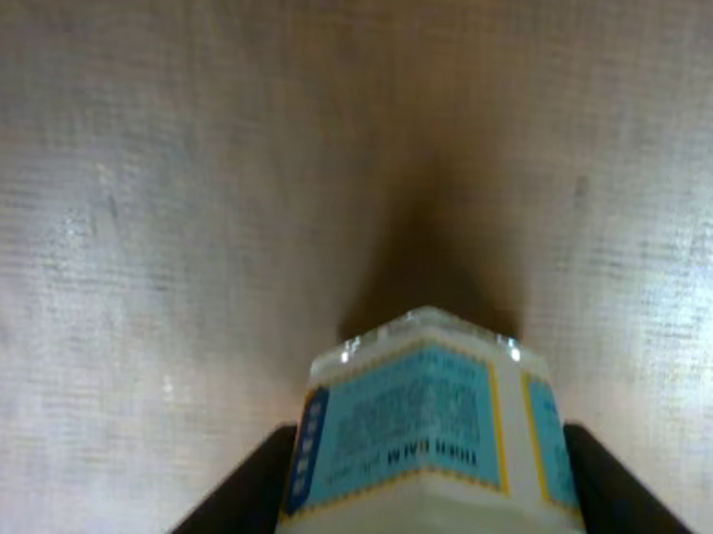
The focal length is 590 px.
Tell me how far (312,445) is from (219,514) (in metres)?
0.016

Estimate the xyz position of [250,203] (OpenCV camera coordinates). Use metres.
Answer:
(-0.015, -0.009, 0.090)

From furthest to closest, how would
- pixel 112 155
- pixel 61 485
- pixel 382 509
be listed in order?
pixel 61 485, pixel 112 155, pixel 382 509

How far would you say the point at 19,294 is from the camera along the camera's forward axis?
10.7 centimetres

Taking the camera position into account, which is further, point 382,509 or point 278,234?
point 278,234

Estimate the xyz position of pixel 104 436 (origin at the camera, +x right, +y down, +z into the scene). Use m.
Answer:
(-0.051, 0.035, 0.130)

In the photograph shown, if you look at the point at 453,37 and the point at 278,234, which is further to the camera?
the point at 278,234

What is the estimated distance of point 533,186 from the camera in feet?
0.272

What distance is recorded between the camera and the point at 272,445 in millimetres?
87

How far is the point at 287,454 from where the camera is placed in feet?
0.282

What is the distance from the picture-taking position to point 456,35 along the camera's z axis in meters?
0.071

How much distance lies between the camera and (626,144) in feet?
0.252

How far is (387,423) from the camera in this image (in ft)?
0.248

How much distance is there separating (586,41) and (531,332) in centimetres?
5.0

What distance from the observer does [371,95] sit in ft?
0.254

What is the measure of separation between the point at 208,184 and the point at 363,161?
0.076ft

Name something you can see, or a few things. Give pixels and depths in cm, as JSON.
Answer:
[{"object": "small white jar", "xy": [427, 454], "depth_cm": 6.8}]
